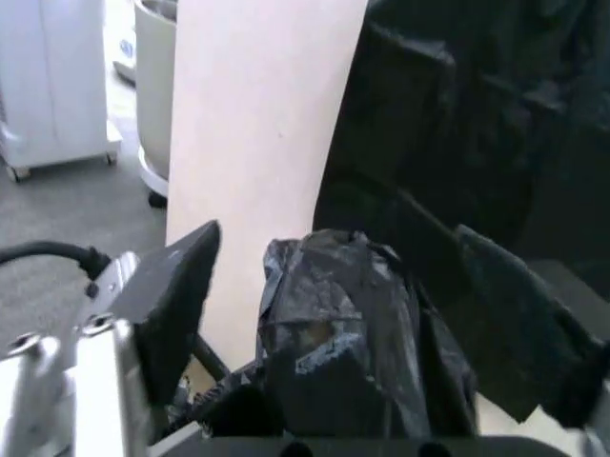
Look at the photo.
[INFO] less depth (the point at (274, 47) vs the point at (213, 129)): point at (274, 47)
[INFO] the point at (230, 36) distance from lens (mm): 511
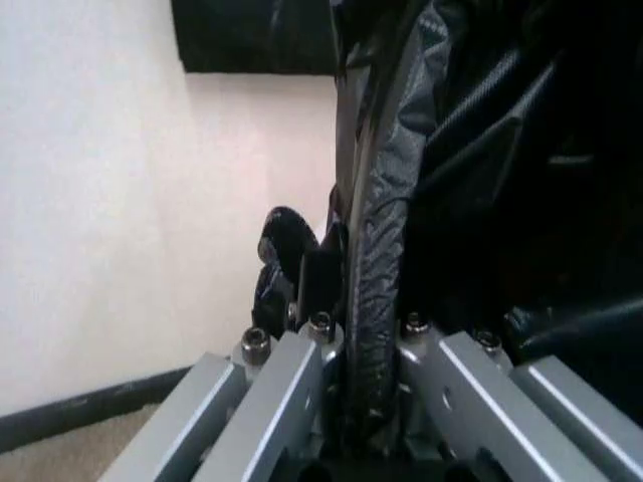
[INFO] less depth (the point at (75, 428) vs the point at (95, 288)): point at (95, 288)
[INFO] the point at (460, 80) distance from lens (mm): 98
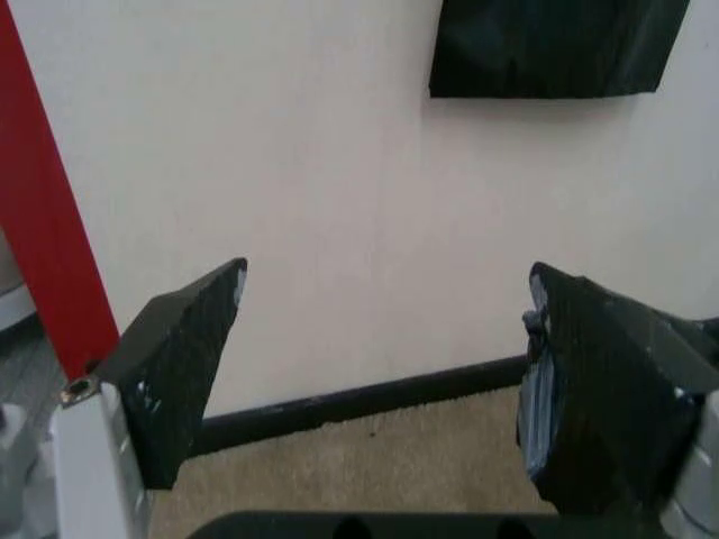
[INFO] less depth (the point at (493, 353) vs the point at (590, 189)): point at (590, 189)
[INFO] the point at (426, 126) distance from lens (mm): 440
